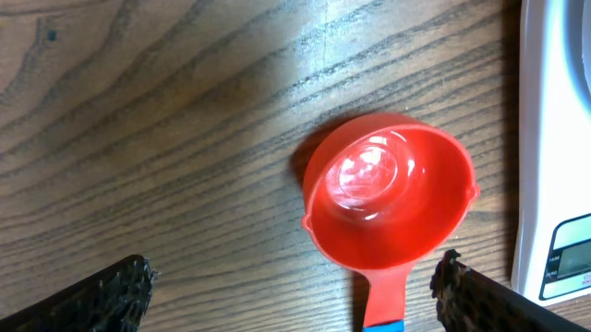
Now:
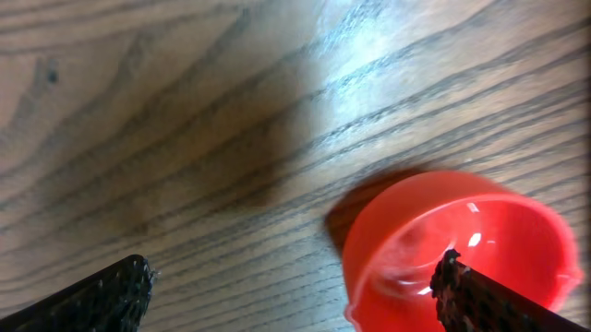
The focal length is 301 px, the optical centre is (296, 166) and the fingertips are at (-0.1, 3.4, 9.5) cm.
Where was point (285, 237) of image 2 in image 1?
[258, 175]
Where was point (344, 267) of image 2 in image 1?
[303, 193]
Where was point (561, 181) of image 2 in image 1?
[482, 125]
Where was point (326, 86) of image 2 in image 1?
[287, 45]
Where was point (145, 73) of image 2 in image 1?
[133, 33]
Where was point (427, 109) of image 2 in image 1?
[371, 64]
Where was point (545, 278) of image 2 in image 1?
[458, 195]
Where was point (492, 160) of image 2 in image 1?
[426, 108]
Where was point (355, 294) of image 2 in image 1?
[309, 206]
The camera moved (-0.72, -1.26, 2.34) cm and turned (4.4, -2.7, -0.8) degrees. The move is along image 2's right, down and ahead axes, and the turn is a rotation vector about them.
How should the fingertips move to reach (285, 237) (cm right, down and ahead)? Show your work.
Same point in image 1: (258, 175)
Lens distortion: small
With the camera's turn undone = (258, 175) rotated by (-4.4, 2.7, 0.8) degrees = (272, 198)
Disparity in y = 198 - 237 = -39 px
Pixels from centre = 198 - 166 = 32 px
Depth = (focal length * move down - pixels from centre * move ahead) / disparity = (301 * (-1.26) - 32 * 2.34) / (-39) = (-379.26 - 74.88) / (-39) = -454.14 / (-39) = 11.6 cm
Right of the camera = (x - centre x) * depth / focal length = (285 - 296) * 11.6 / 301 = -0.4 cm
Down from the camera = (y - centre y) * depth / focal length = (237 - 166) * 11.6 / 301 = 2.7 cm
Offset = (right, down, depth) - fingertips = (-0.4, 2.7, 11.6) - (-0.1, 3.4, 9.5) = (-0.3, -0.7, 2.1) cm
Between the fingers? no
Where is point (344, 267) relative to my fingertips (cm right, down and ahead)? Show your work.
Same point in image 1: (303, 193)
Lens distortion: small
With the camera's turn undone = (303, 193) rotated by (-4.4, 2.7, 0.8) degrees = (317, 217)
Disparity in y = 217 - 267 = -50 px
Pixels from centre = 217 - 166 = 51 px
Depth = (focal length * move down - pixels from centre * move ahead) / disparity = (301 * (-1.26) - 51 * 2.34) / (-50) = (-379.26 - 119.34) / (-50) = -498.6 / (-50) = 10.0 cm
Right of the camera = (x - centre x) * depth / focal length = (344 - 296) * 10.0 / 301 = 1.6 cm
Down from the camera = (y - centre y) * depth / focal length = (267 - 166) * 10.0 / 301 = 3.4 cm
Offset = (right, down, depth) - fingertips = (1.6, 3.4, 10.0) - (-0.1, 3.4, 9.5) = (1.7, 0.0, 0.5) cm
Between the fingers? yes
